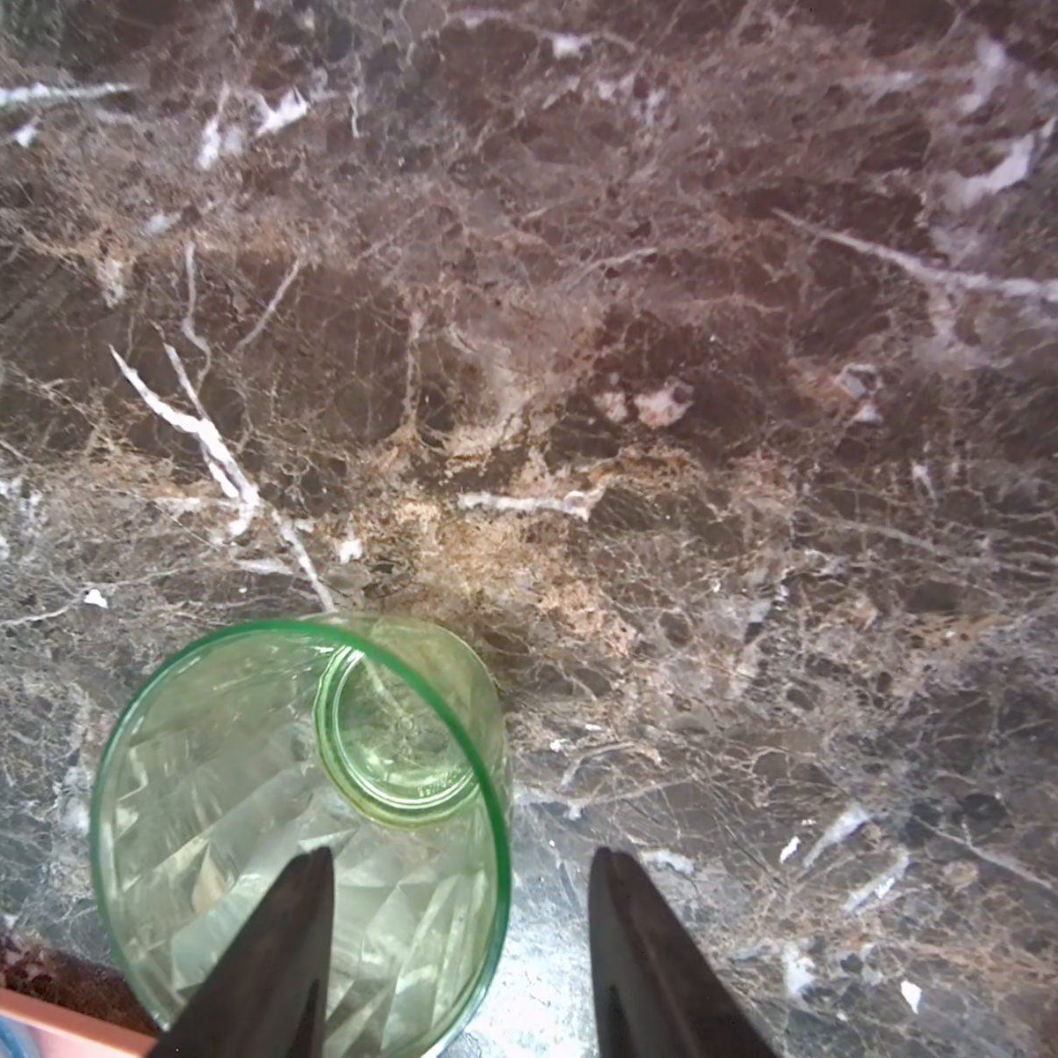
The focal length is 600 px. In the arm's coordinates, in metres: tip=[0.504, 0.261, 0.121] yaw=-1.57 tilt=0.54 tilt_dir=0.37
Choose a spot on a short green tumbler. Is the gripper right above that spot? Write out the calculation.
Short green tumbler: at (314, 733)
Where the gripper would land: (516, 726)
Error right in the picture: about -0.069 m
Error up in the picture: about -0.006 m
Picture right, in the arm's axes = (cos(yaw), sin(yaw)) = (cos(-1.57), sin(-1.57)) = (0.001, -1.000)
Picture up, in the arm's axes = (-sin(yaw), cos(yaw)) = (1.000, 0.001)
Move = error right * picture right + error up * picture up = -0.069 * (0.001, -1.000) + (-0.006) * (1.000, 0.001) = (-0.006, 0.069) m
Target = tip + move = (0.504, 0.261) + (-0.006, 0.069) = (0.498, 0.330) m
Distance to move = sqrt((-0.006)^2 + 0.069^2) = 0.069 m
Lined up (within 0.02 m)? 0.069 >= 0.02, so no
